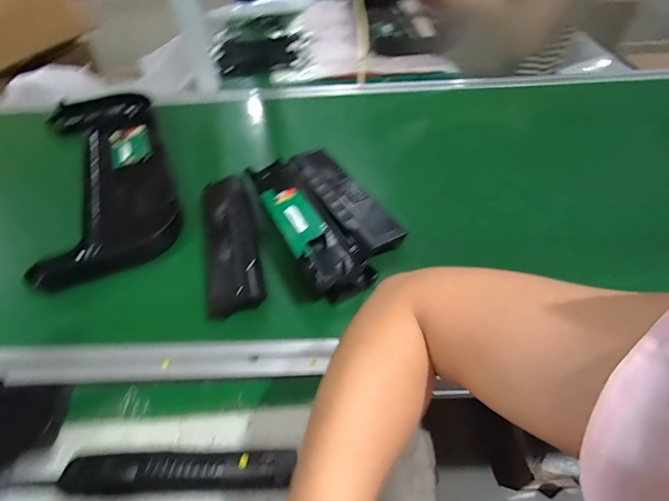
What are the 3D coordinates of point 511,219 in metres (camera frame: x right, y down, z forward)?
(0.271, -0.047, 0.604)

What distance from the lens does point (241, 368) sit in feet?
1.450

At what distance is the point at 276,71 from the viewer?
940mm

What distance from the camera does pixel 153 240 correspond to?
573 mm

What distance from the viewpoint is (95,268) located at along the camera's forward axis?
555mm

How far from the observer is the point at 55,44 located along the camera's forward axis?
67.72 inches

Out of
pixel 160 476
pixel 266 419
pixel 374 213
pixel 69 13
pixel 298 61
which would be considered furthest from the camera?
pixel 69 13

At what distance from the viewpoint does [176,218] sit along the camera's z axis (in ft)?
1.966

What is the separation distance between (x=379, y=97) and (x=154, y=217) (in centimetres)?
56.4

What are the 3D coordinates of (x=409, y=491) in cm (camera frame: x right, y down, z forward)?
(6.6, 21.0, 34.4)

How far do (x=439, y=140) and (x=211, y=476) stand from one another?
870mm

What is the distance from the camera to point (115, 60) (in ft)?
6.473

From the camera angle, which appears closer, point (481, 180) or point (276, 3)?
point (481, 180)

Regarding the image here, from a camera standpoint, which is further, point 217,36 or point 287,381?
point 217,36

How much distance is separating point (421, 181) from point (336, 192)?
0.169 meters

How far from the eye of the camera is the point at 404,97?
885mm

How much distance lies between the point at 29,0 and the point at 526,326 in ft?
7.234

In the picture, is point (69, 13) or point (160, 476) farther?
point (69, 13)

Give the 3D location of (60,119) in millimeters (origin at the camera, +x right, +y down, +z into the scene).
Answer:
(-563, -269, 810)

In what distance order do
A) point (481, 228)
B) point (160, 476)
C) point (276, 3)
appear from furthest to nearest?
point (276, 3), point (481, 228), point (160, 476)

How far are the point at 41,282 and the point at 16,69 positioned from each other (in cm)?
164.3

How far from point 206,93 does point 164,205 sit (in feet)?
1.439

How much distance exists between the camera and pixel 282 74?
0.933m
